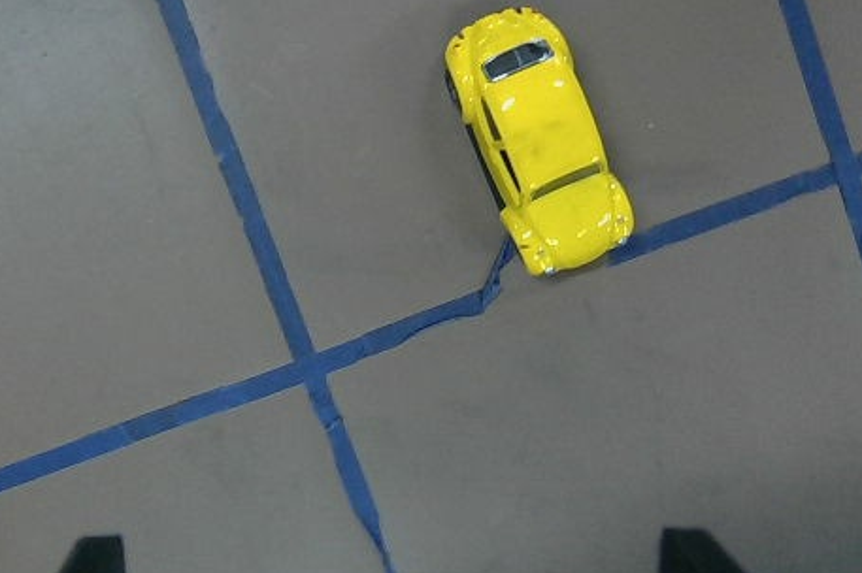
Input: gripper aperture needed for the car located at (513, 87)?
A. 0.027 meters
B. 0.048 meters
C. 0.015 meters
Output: B
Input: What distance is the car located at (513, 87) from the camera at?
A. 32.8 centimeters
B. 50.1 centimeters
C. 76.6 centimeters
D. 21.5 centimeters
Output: A
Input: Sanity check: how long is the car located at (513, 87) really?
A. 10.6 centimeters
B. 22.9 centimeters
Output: A
